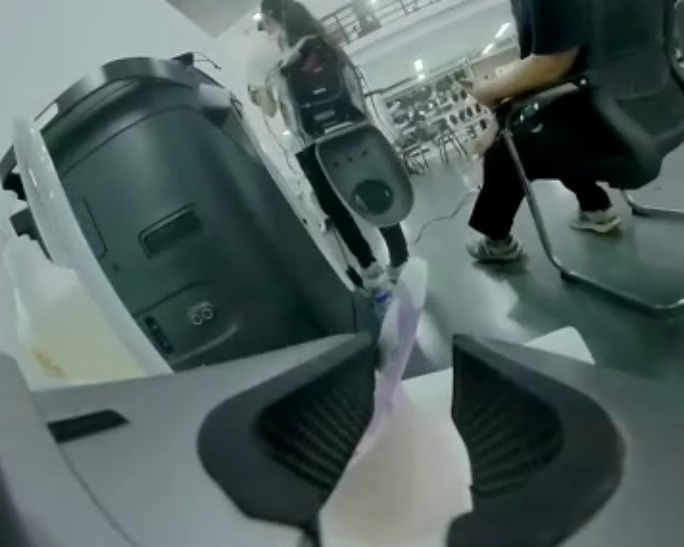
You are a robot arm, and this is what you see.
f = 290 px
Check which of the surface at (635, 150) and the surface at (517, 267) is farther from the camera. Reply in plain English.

the surface at (517, 267)

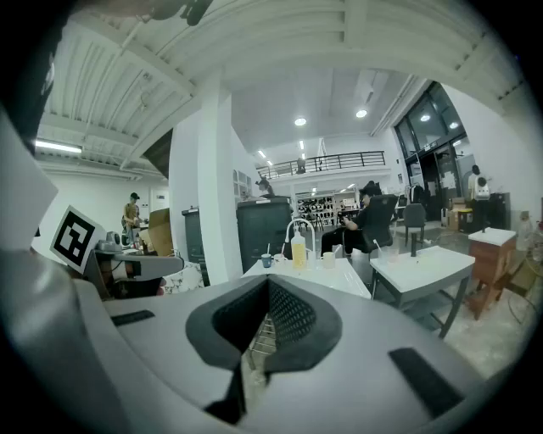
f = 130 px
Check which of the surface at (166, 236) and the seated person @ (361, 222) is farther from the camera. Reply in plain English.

the surface at (166, 236)

